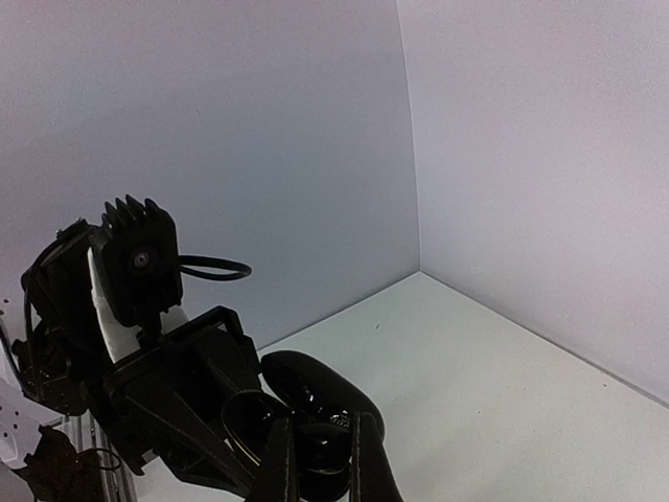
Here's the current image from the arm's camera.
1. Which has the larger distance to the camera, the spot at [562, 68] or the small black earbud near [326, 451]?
I'd go with the spot at [562, 68].
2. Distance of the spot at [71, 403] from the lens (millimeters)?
Roughly 215 mm.
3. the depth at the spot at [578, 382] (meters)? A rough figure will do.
About 0.45 m.
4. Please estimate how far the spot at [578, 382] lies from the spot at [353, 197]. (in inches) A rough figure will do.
~21 in
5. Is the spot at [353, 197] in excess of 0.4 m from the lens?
yes
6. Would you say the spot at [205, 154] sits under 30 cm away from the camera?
no
